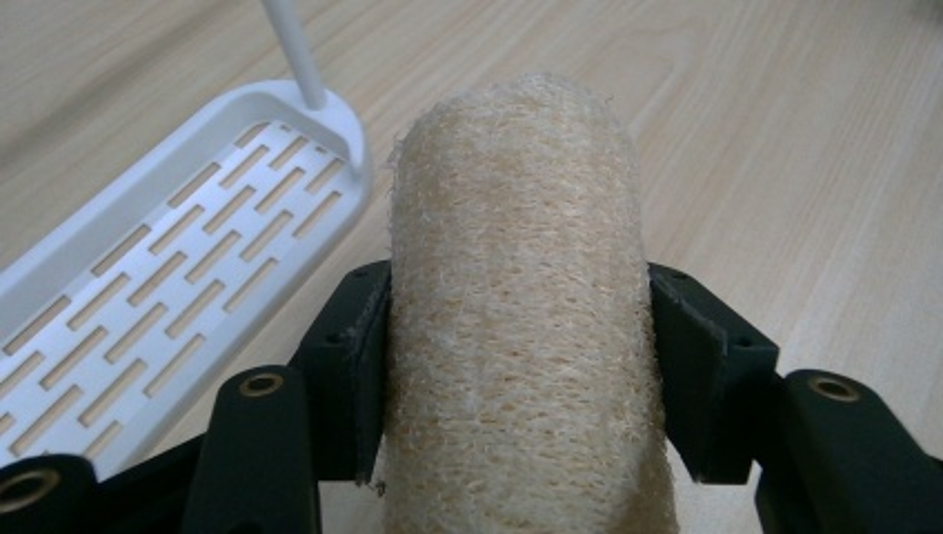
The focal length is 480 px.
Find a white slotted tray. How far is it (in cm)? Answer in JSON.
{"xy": [139, 294], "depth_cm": 15.4}
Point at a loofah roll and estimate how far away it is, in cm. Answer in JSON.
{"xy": [525, 434], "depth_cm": 5.5}
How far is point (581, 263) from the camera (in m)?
0.064
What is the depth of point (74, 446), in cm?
13.5
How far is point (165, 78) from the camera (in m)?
0.195
